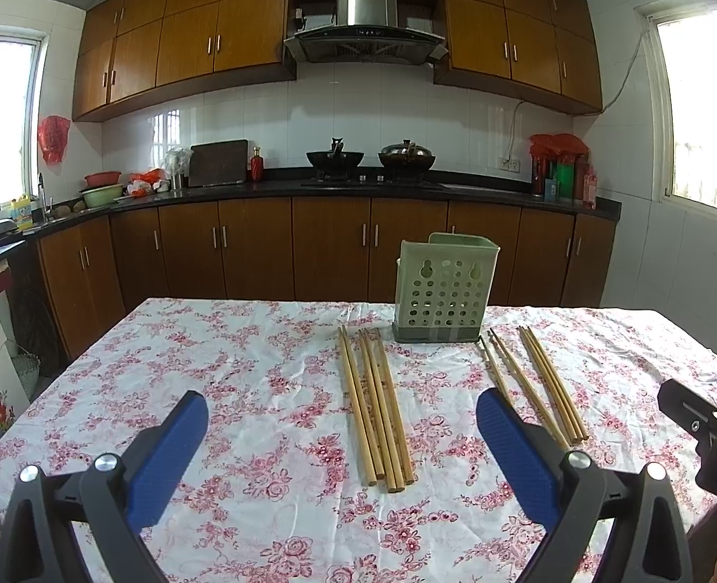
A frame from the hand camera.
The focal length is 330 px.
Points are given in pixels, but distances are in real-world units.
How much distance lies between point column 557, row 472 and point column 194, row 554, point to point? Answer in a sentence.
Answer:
It's about 226 mm.
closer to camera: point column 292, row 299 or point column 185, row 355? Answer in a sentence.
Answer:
That's point column 185, row 355.
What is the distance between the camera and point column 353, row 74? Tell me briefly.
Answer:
Around 1700 mm.
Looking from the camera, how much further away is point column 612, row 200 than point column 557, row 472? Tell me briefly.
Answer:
Close to 1425 mm.
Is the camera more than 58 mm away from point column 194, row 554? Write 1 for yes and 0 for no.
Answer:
1
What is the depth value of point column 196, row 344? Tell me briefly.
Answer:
Looks like 405 mm.
